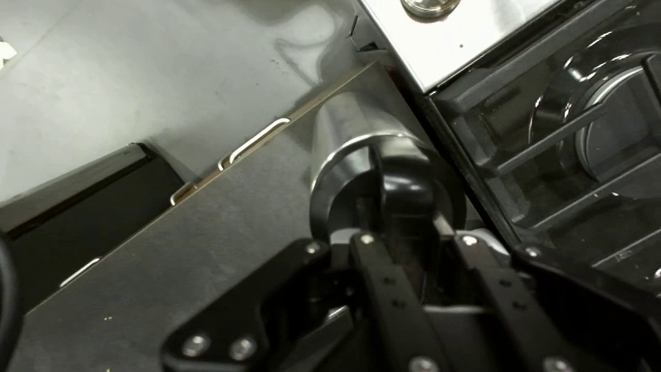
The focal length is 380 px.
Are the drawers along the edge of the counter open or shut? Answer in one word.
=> Shut
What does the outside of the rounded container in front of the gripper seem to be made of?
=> It seems to be made of shiny silver metal.
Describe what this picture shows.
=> A black robotic gripper is at a silver container with a black handle on a dark counter, next to a stove with black grates.
I'm checking: the stove near (568, 154) further than 20 centimetres from the camera? Return a boolean.
=> True
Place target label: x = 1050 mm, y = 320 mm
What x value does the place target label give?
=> The label gives an x value of 1050 mm.
